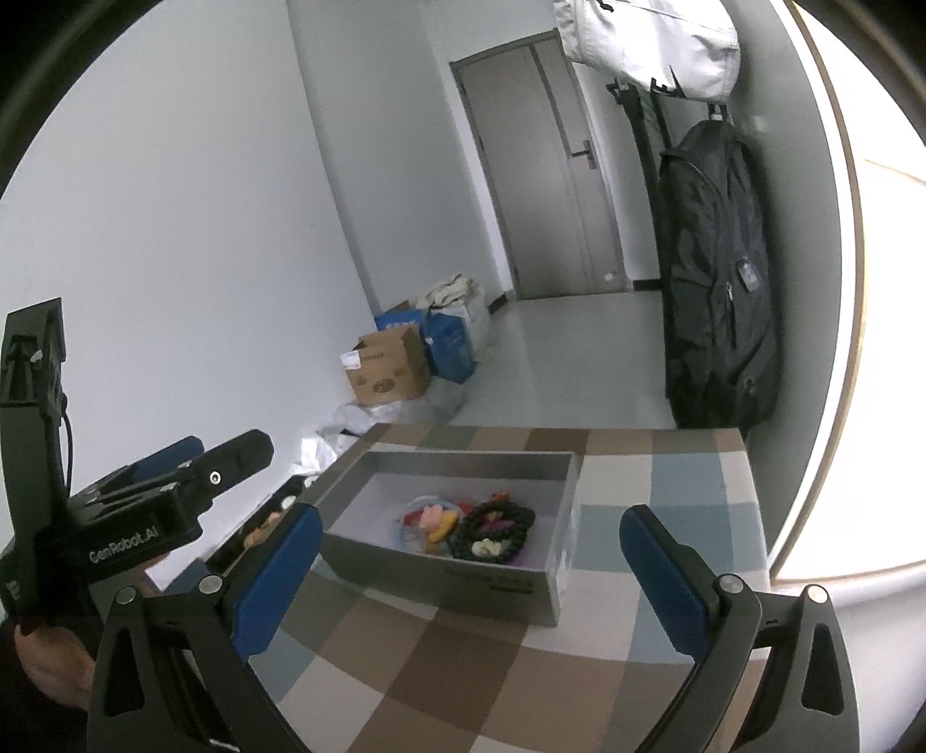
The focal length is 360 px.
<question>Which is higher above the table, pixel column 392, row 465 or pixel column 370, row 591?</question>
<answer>Pixel column 392, row 465.</answer>
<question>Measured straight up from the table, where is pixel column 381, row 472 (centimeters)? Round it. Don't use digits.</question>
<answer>Four centimetres.</answer>
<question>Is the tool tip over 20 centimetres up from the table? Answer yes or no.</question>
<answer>No.</answer>
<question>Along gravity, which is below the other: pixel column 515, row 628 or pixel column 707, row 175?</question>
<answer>Pixel column 515, row 628.</answer>
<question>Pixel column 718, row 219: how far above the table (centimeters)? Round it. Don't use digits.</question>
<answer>Nineteen centimetres.</answer>
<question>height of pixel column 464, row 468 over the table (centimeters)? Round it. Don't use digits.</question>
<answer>Five centimetres.</answer>
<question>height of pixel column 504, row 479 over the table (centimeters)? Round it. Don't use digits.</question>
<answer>Four centimetres.</answer>
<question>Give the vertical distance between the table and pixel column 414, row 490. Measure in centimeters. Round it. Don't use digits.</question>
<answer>Two centimetres.</answer>
